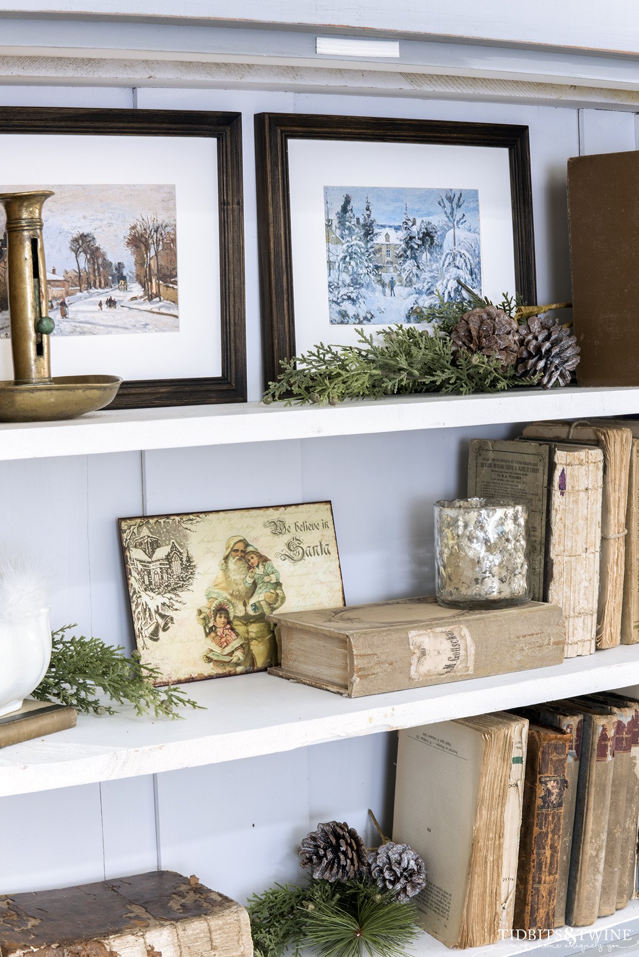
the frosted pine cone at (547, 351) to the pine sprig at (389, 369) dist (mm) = 140
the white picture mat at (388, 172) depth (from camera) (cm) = 139.3
